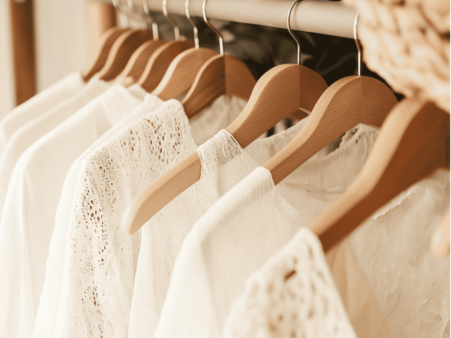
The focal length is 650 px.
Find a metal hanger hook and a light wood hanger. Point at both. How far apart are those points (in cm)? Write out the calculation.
Metal hanger hook: at (357, 43), depth ≈ 52.5 cm
Light wood hanger: at (334, 118), depth ≈ 52.4 cm
Offset in the image plane ≈ 6.3 cm
Depth offset = 52.5 - 52.4 = 0.1 cm
Straight-line distance = sqrt(offset in the image plane^2 + depth offset^2) = sqrt(6.3^2 + 0.1^2) = 6.3 cm
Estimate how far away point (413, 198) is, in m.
0.598
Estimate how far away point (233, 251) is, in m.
0.480
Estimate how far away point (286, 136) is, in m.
0.625
